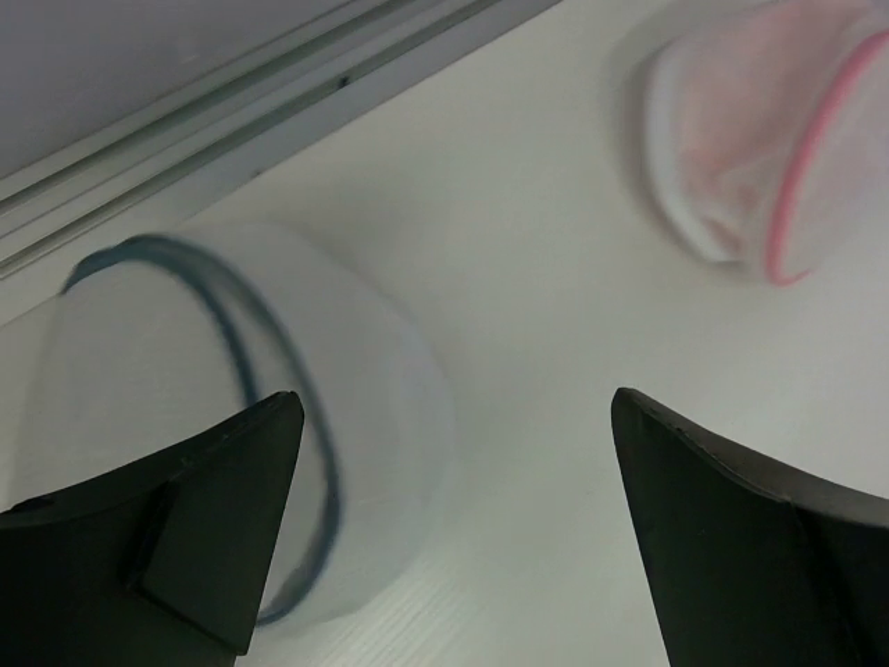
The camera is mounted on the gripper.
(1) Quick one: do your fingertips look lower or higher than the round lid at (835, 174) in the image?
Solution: lower
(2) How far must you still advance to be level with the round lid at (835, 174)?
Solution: 0.170 m
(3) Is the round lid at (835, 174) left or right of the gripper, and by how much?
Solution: right 0.202 m
